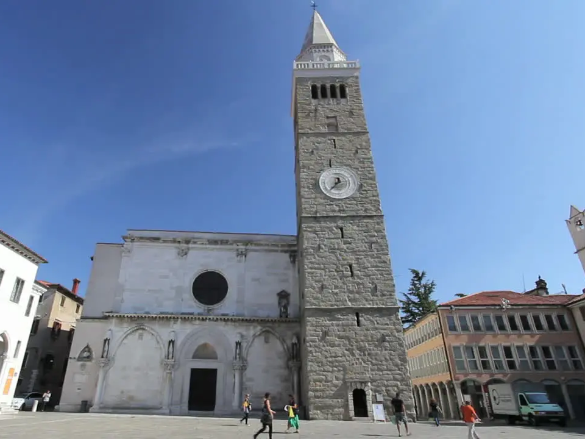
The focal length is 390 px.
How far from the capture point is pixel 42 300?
29.3 m

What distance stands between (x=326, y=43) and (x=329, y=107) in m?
7.08

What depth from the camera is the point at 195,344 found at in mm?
23359

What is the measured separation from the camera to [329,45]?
102 ft

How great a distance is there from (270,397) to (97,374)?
10.5 metres

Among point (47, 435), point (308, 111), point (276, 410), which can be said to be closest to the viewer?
point (47, 435)

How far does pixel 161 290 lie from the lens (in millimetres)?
24792

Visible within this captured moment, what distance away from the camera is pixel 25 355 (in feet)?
88.4

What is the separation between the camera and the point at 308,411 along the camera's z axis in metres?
19.1

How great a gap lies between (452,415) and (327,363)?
13080 mm

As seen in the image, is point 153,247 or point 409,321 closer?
point 153,247

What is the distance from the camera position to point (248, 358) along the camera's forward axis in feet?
76.6

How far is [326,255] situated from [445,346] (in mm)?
11171

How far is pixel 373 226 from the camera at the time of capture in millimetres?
23244

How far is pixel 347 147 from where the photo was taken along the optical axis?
25.8 meters

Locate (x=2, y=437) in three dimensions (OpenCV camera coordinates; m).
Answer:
(-7.05, 5.30, 9.02)

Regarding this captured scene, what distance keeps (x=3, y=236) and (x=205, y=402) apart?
14.0 m

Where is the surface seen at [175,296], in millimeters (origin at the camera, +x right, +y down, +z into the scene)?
(-7625, 5011, 24767)

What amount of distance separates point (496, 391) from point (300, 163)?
17.5 metres

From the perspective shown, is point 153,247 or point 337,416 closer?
point 337,416

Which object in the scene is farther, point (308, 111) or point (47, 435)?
point (308, 111)

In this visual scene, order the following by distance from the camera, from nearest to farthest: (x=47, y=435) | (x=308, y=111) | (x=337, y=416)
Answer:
1. (x=47, y=435)
2. (x=337, y=416)
3. (x=308, y=111)

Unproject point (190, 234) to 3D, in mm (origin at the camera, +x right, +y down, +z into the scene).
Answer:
(-7234, 1043, 26900)
